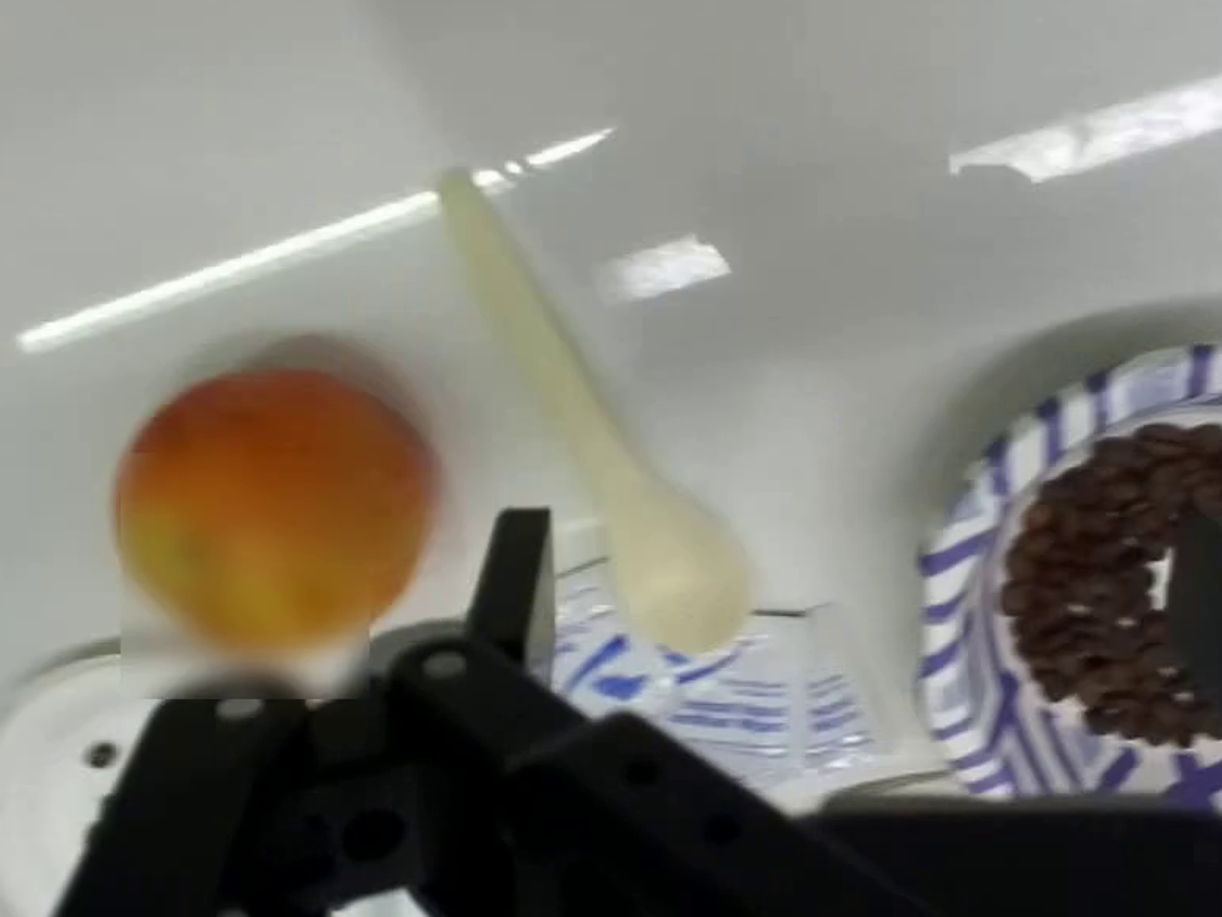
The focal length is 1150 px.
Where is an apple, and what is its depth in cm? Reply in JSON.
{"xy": [276, 472], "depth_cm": 27.1}
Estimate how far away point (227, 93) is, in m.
0.298
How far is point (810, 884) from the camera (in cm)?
7.7
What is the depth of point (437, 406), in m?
0.319
